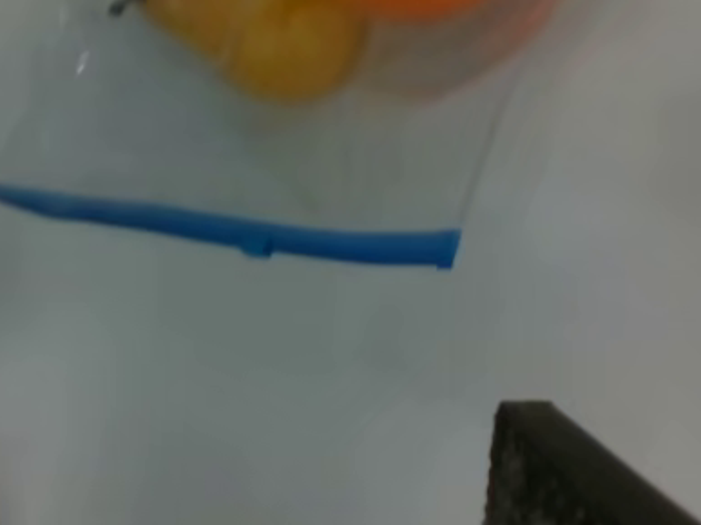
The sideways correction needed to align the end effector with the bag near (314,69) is 4.3 centimeters right.
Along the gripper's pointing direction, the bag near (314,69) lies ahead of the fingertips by 33.0 centimeters.
